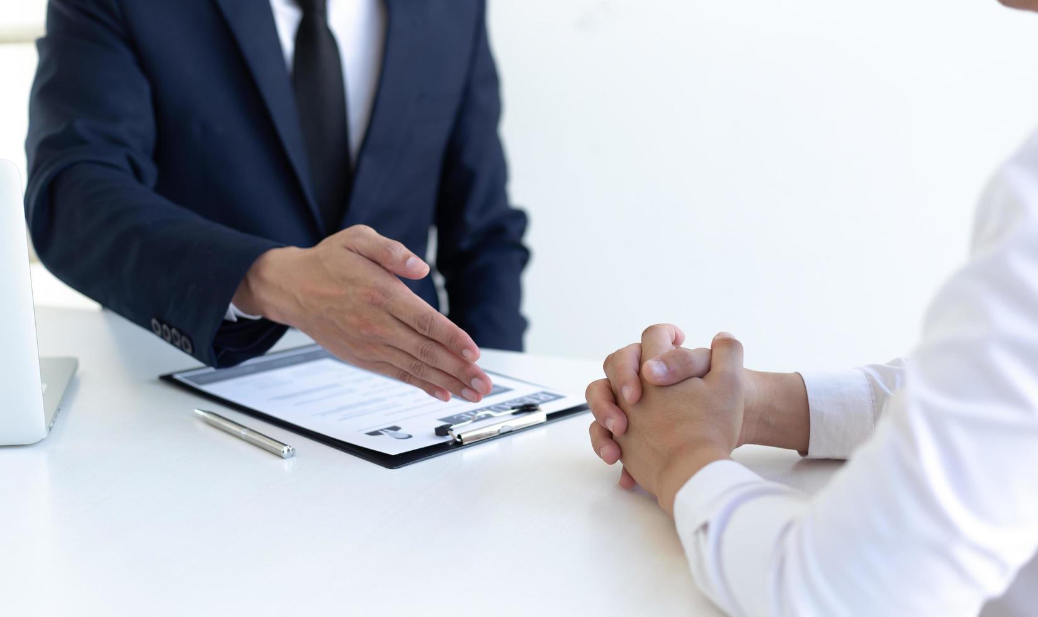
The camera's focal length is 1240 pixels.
- Range to the white shirt sleeve at column 848, row 405? No need to be exact.
- about 93 cm
- Kindly provide the distance between the point at column 928, row 369 and the clipboard clip at column 495, row 427. No need to be exact.
- about 42 cm
- For this image, determine the depth of the silver pen. No need to be exact.
- about 98 cm
- Tell me the depth offset from the shirt cuff at column 733, row 532 to the black clipboard at column 352, row 447. No need to be exact.
- about 23 cm
- Which one is farther, camera-wise: the point at column 887, row 498 or the clipboard clip at column 495, row 427?
- the clipboard clip at column 495, row 427
- Depth to the point at column 163, row 308, please. No need to be exact.
- about 117 cm
